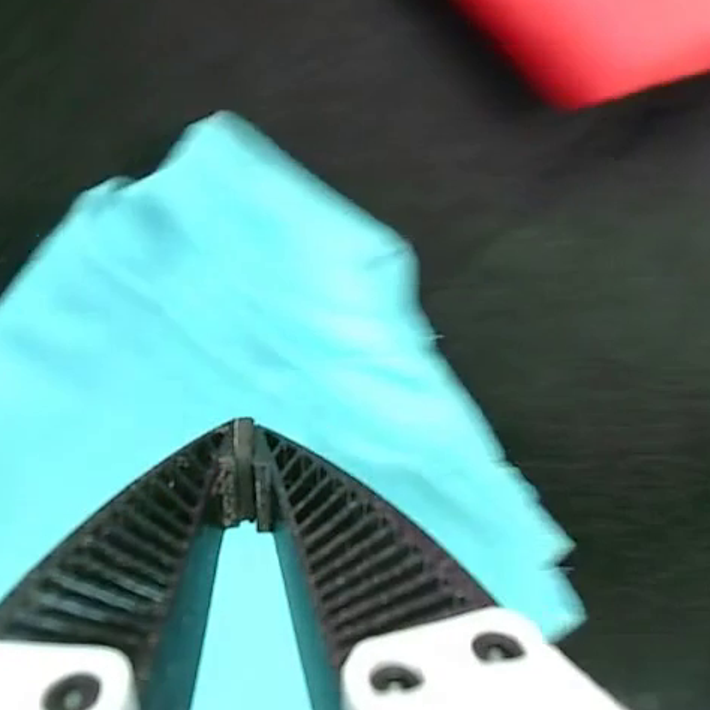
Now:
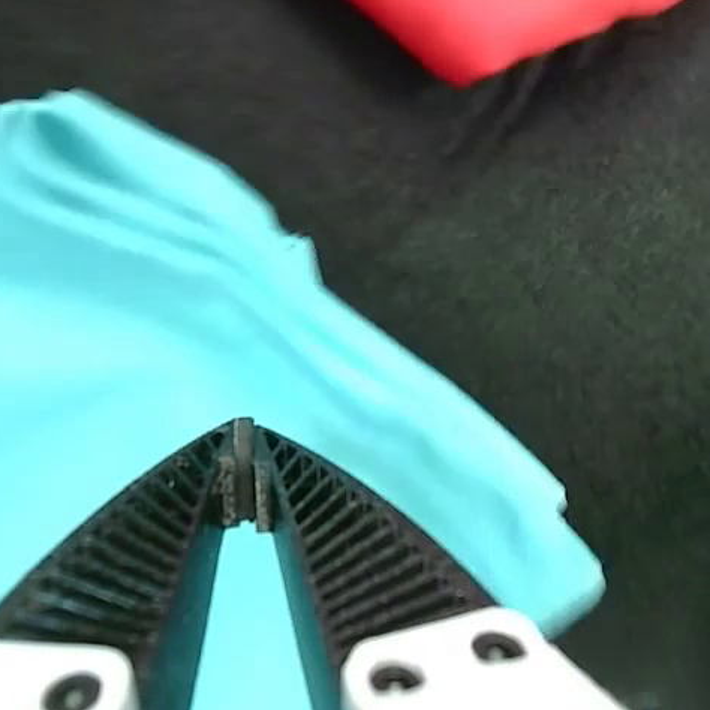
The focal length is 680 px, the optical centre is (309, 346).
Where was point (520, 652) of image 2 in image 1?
on the gripper
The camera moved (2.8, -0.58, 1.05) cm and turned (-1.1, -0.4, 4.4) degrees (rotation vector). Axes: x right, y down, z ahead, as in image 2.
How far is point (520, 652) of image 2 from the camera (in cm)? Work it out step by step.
Same point in image 1: it moves with the camera, so can't triangulate
Depth ≈ 7.8 cm
